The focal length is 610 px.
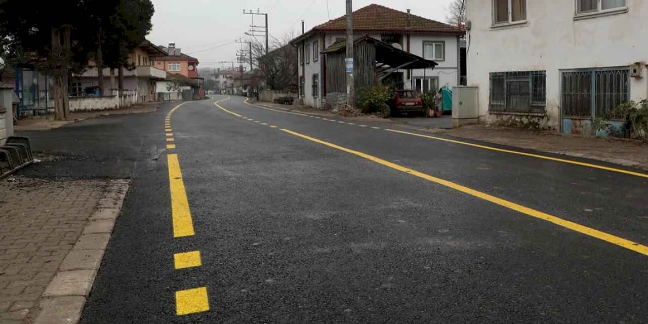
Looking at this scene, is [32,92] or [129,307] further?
[32,92]

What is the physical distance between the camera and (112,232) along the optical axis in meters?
5.52

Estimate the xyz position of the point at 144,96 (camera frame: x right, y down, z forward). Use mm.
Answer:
(-20431, -7406, 69500)

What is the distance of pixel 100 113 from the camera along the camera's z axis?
1432 inches

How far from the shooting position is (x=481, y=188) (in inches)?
297

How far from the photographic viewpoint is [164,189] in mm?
7691

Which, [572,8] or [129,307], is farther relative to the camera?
[572,8]

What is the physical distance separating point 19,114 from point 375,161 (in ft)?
74.1

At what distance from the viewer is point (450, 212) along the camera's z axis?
6.10 metres

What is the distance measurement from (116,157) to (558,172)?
7646mm

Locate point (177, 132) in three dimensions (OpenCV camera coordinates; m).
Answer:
(-4.19, -0.85, 17.44)

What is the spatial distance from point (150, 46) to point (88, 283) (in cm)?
6534

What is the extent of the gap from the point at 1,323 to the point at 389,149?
9.55 meters

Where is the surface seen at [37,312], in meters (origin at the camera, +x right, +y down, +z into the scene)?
(-1.65, 0.87, 3.51)

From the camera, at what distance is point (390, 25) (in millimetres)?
43438

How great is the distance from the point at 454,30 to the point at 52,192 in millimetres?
39818

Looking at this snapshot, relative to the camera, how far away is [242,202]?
6781 mm

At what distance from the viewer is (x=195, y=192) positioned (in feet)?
24.3

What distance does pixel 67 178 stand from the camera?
865 cm

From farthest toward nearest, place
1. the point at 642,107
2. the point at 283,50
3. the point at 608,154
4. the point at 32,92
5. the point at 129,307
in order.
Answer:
1. the point at 283,50
2. the point at 32,92
3. the point at 642,107
4. the point at 608,154
5. the point at 129,307

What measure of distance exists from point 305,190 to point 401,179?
1522 mm

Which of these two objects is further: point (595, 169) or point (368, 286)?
point (595, 169)

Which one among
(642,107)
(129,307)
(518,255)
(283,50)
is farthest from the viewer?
(283,50)
